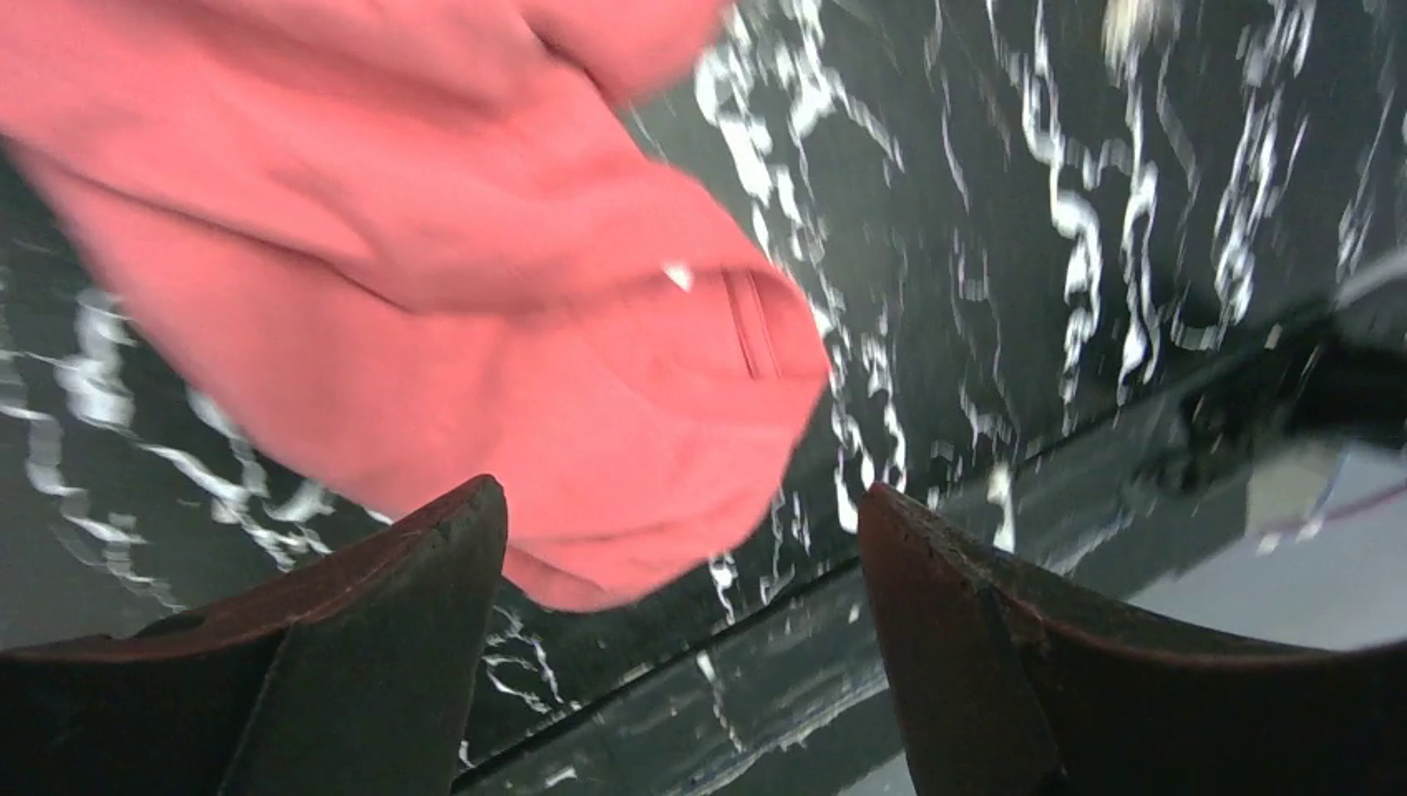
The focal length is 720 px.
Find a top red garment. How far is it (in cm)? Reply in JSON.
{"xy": [379, 223], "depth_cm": 19.3}
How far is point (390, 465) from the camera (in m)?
0.207
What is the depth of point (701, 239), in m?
0.232
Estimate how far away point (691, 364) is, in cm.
26.8
